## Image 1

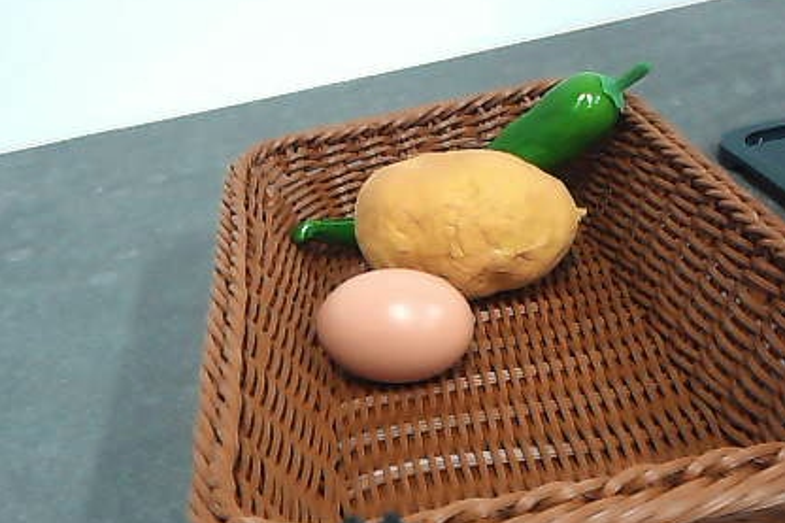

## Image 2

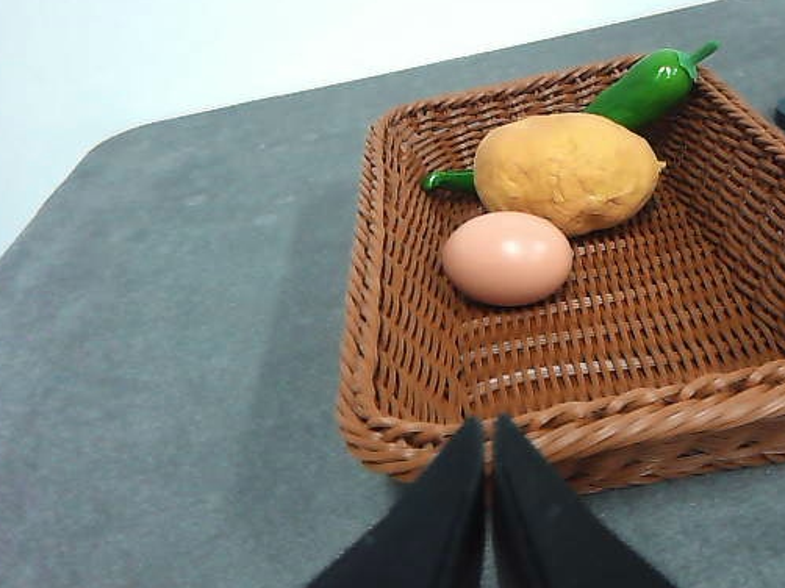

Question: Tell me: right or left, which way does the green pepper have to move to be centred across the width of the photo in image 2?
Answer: left

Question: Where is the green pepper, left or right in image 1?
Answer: right

